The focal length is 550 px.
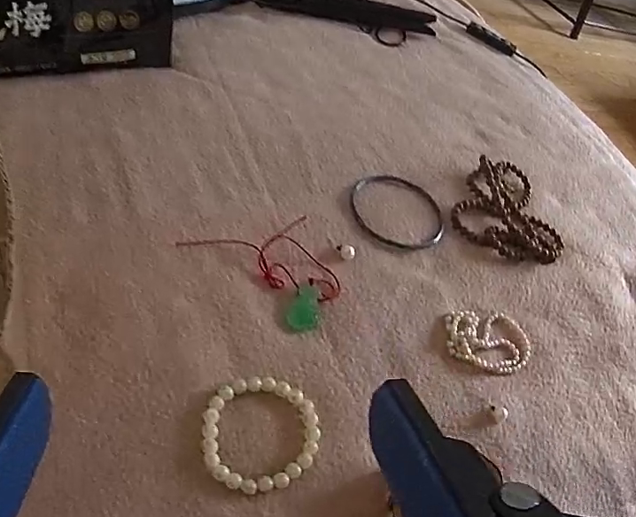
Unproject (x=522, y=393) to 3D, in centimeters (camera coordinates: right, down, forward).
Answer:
(12.6, 8.0, 30.9)

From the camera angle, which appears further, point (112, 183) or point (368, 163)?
point (368, 163)

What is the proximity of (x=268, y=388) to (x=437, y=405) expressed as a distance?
0.312 ft

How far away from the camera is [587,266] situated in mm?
398

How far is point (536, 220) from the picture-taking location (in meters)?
0.409

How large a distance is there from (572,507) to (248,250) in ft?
0.826

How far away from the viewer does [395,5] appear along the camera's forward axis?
0.646 metres

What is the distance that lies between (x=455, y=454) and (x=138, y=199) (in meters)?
0.295

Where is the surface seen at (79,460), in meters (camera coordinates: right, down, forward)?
(-0.108, 0.097, 0.226)

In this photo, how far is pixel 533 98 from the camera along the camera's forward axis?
560 millimetres

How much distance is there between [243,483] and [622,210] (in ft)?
1.396

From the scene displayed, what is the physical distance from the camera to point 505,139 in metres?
0.486

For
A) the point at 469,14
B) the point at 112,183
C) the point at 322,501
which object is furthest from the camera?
the point at 469,14

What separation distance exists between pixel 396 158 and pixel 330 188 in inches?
2.90

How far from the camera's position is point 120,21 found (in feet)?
1.324

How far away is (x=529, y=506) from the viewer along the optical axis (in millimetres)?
77

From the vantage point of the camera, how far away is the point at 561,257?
1.303ft

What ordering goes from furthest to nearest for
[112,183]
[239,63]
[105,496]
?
[239,63] > [112,183] > [105,496]

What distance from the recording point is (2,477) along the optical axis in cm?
7.7

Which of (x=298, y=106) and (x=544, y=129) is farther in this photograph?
(x=544, y=129)

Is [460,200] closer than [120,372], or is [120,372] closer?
[120,372]

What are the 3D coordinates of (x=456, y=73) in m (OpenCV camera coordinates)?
(0.157, -0.196, 0.559)

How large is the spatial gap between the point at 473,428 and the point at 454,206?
0.564 ft
